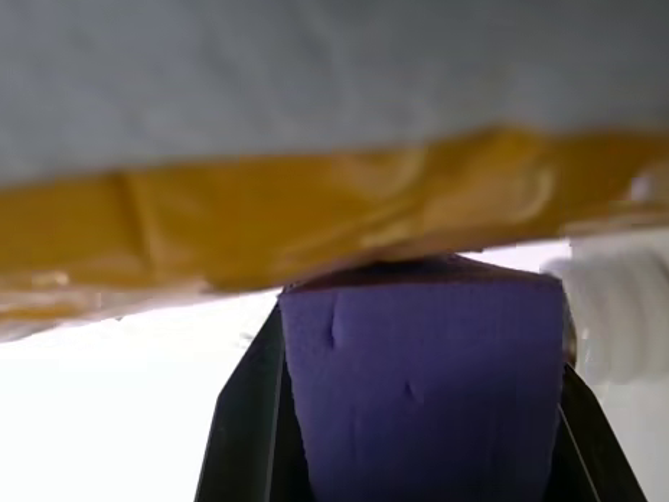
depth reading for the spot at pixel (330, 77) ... 0.056 metres.
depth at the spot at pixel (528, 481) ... 0.061 metres.
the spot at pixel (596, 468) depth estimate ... 0.063 metres.
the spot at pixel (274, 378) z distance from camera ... 0.068 metres.
